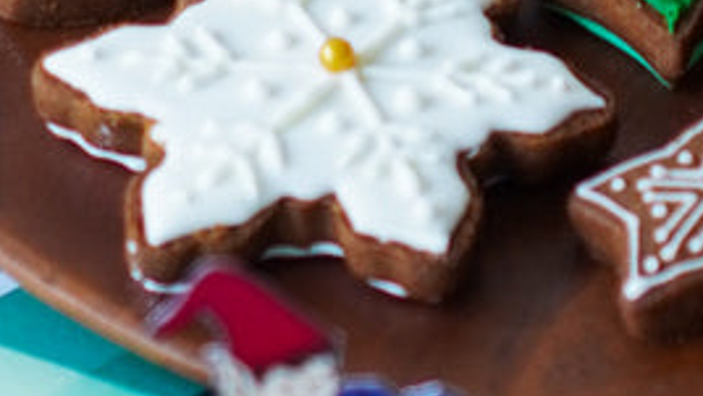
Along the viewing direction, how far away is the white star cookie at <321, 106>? 69.8 centimeters
